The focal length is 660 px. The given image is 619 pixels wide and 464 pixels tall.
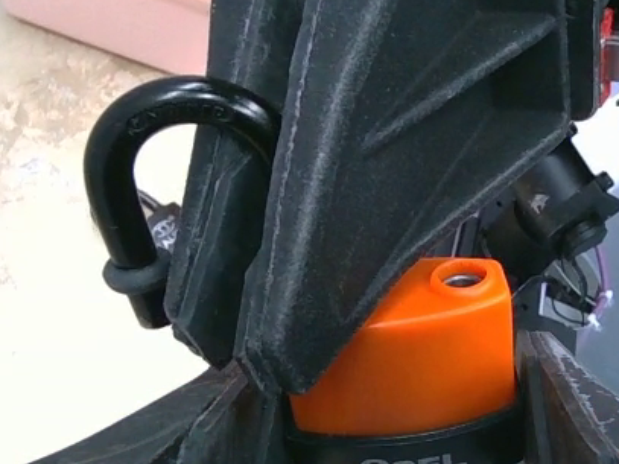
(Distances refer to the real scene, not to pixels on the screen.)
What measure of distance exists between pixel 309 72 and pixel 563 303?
0.532 metres

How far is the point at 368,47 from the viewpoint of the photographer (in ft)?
0.290

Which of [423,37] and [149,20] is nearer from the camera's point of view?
[423,37]

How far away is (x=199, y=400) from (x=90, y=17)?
50.4 centimetres

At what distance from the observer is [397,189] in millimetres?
104

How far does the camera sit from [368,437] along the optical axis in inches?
4.72

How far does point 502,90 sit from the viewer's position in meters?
0.120

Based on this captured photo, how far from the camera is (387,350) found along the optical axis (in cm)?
11.5

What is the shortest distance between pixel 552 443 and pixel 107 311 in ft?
1.348

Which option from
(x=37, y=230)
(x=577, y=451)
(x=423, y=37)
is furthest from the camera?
(x=37, y=230)

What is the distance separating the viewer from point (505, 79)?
0.119 m

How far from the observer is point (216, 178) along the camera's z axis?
0.098 m

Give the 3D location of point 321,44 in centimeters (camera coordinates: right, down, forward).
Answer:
(0.2, -2.5, 8.9)

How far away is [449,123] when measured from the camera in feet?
0.366

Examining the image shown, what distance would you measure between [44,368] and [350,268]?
382mm

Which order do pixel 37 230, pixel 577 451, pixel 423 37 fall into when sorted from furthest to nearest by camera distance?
pixel 37 230
pixel 423 37
pixel 577 451

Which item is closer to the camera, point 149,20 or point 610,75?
point 610,75

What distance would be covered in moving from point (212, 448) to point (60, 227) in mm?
433

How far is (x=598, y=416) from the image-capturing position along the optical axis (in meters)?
0.084

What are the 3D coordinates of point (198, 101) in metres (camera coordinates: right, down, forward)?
(-0.015, -0.018, 0.095)

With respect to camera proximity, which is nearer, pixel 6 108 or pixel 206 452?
pixel 206 452

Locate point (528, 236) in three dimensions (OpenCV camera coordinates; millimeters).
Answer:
(172, 4, 493)
